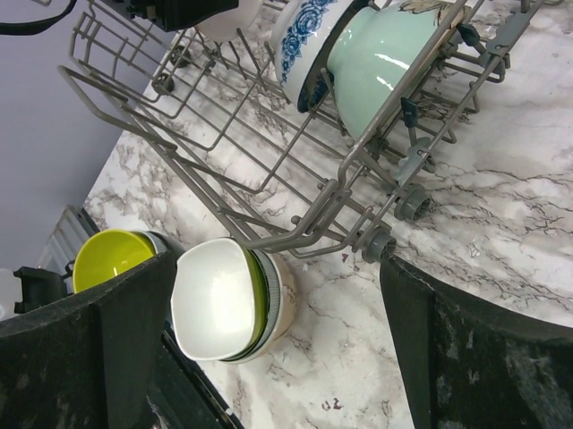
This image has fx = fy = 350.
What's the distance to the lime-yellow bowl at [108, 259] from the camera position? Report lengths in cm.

About 42.2 cm

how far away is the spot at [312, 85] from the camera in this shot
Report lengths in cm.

About 29.5 cm

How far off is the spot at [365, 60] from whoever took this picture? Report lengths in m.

About 0.239 m

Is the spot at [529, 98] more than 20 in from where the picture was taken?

No

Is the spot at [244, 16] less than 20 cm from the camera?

No

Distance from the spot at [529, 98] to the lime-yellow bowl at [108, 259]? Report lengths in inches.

About 18.4 in

